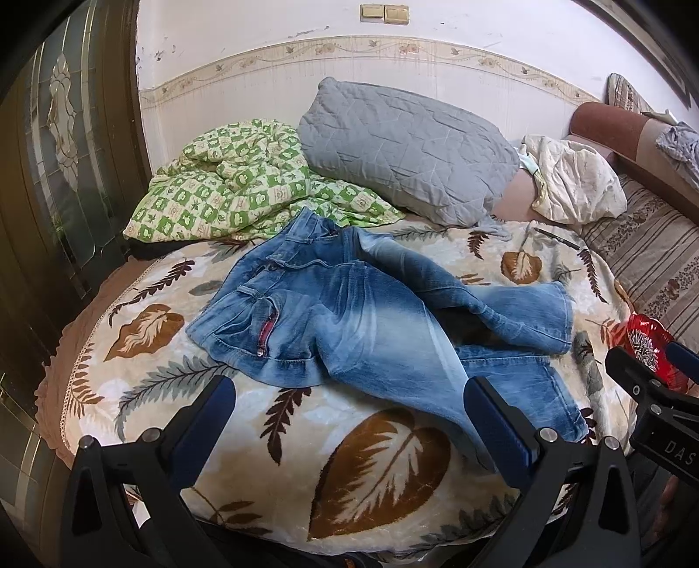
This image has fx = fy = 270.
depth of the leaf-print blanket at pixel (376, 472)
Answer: 212 millimeters.
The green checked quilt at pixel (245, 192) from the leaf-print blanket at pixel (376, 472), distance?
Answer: Looks like 567 millimeters.
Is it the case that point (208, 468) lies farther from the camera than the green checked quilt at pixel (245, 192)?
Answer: No.
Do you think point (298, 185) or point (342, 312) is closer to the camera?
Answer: Point (342, 312), I think.
